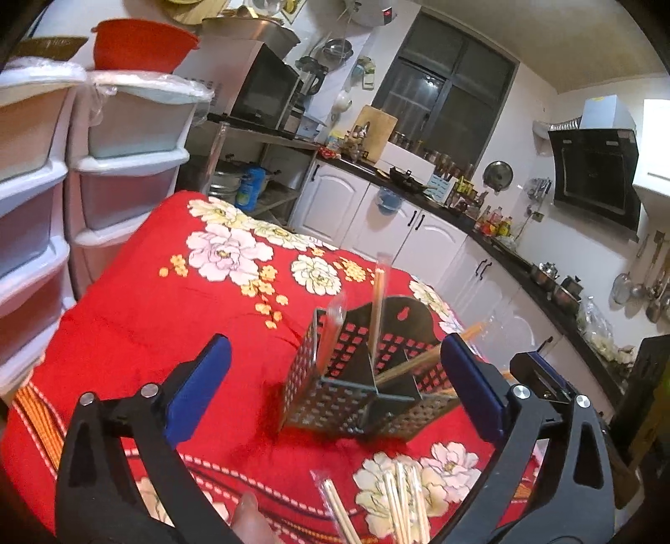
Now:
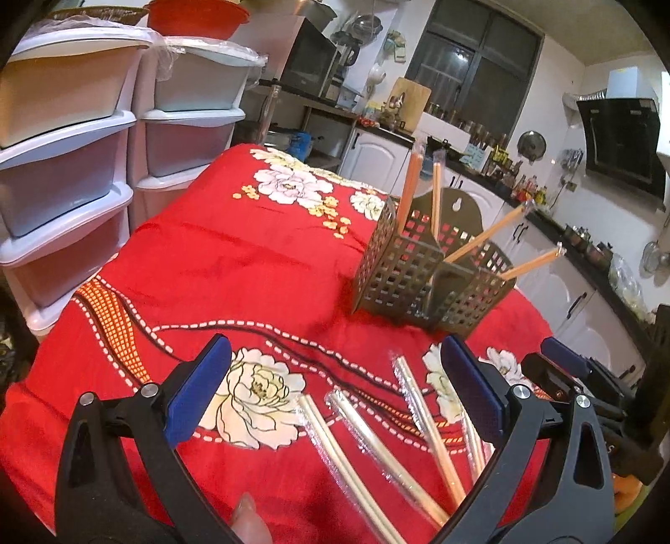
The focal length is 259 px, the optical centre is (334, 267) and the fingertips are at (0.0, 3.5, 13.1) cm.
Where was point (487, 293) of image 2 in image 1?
[430, 409]
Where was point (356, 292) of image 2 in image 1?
[282, 409]
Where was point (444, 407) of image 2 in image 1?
[374, 524]
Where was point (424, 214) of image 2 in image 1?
[361, 326]
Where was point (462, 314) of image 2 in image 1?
[403, 425]
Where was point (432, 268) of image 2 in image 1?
[363, 400]
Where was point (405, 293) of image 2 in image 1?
[335, 416]
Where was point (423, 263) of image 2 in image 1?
[352, 397]
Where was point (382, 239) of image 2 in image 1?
[304, 372]
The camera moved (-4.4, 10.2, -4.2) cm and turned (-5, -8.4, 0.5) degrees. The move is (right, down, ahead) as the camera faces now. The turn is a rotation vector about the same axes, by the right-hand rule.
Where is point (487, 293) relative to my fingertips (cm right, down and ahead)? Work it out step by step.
In image 1: (430, 409)
Lens distortion: too large to triangulate
Depth ≈ 27.3 cm
Right of the camera ≈ 18.5 cm
Down from the camera ≈ 3.1 cm
Offset = (right, down, depth) − fingertips = (18.5, 3.1, 27.3) − (0.0, 3.5, 13.1) = (18.5, -0.4, 14.2) cm
Is that point where the fingertips would close? no
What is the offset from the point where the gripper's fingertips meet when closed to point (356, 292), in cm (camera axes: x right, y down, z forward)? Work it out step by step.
In image 1: (282, 409)
Lens distortion: too large to triangulate
Depth ≈ 30.6 cm
Right of the camera = (x − centre x) × depth ÷ focal length = (356 − 334) × 30.6 ÷ 259 = 2.6 cm
Down from the camera = (y − centre y) × depth ÷ focal length = (292 − 267) × 30.6 ÷ 259 = 3.0 cm
Offset = (right, down, depth) − fingertips = (2.6, 3.0, 30.6) − (0.0, 3.5, 13.1) = (2.6, -0.5, 17.5) cm
Is that point where the fingertips would close? no
